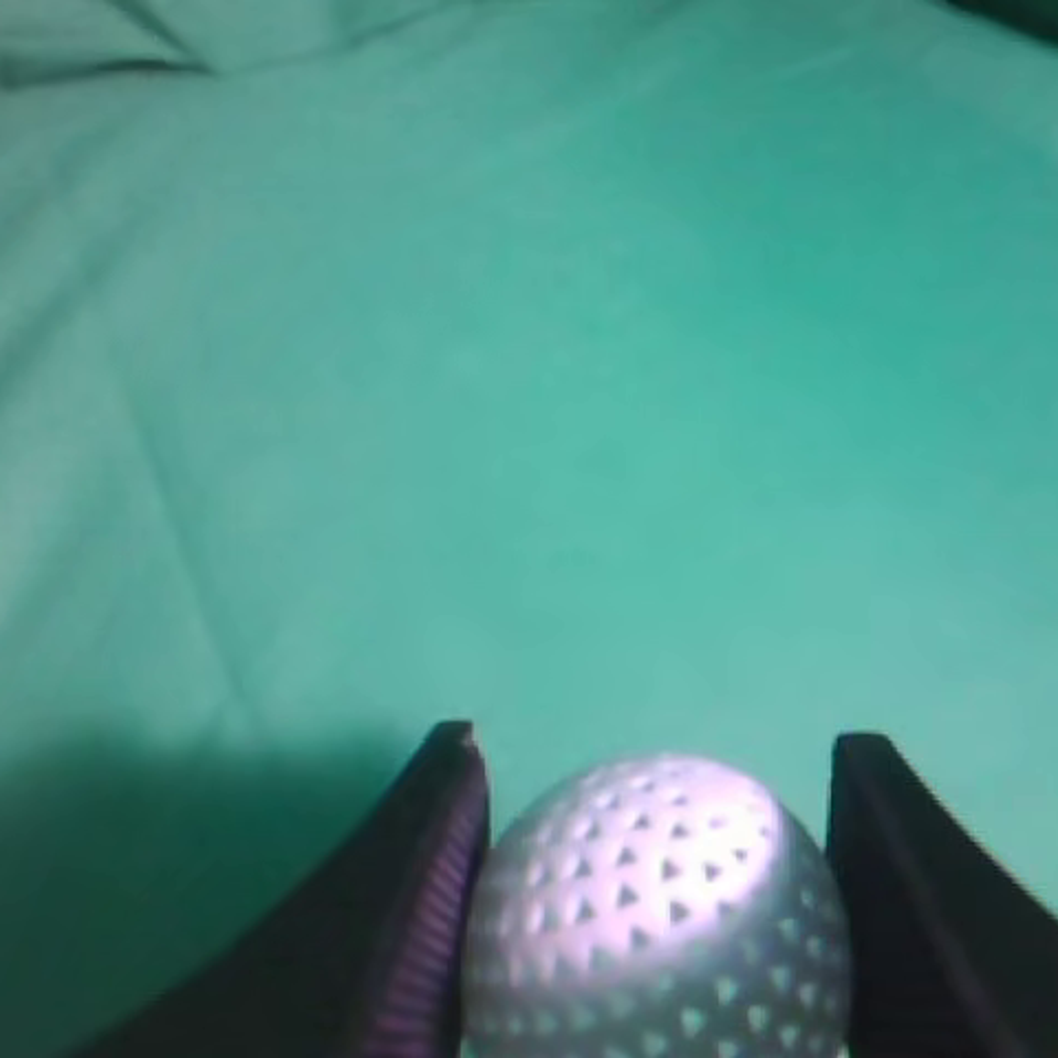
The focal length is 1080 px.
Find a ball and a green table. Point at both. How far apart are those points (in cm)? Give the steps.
Ball: at (655, 913), depth: about 9.2 cm
Green table: at (682, 397), depth: about 27.9 cm
Gap across the image: about 6.0 cm
Depth gap = 27.9 - 9.2 = 18.7 cm
Straight-line distance = sqrt(gap across the image^2 + depth gap^2) = sqrt(6.0^2 + 18.7^2) = 19.6 cm
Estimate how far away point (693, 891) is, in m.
0.094
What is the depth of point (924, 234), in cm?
31.8
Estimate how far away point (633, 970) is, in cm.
8.9
